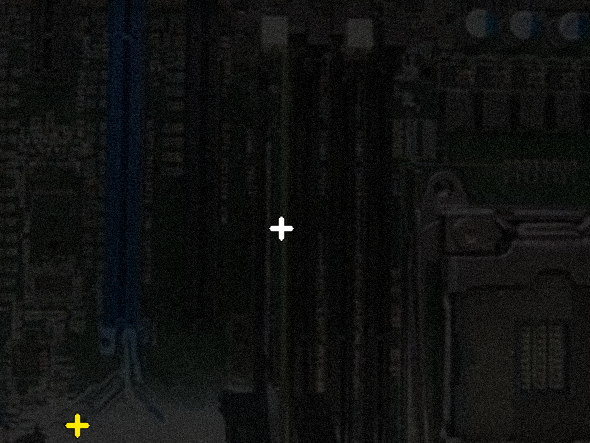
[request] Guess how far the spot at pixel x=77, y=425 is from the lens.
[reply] Close to 201 millimetres.
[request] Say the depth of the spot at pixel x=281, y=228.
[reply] Roughly 201 millimetres.
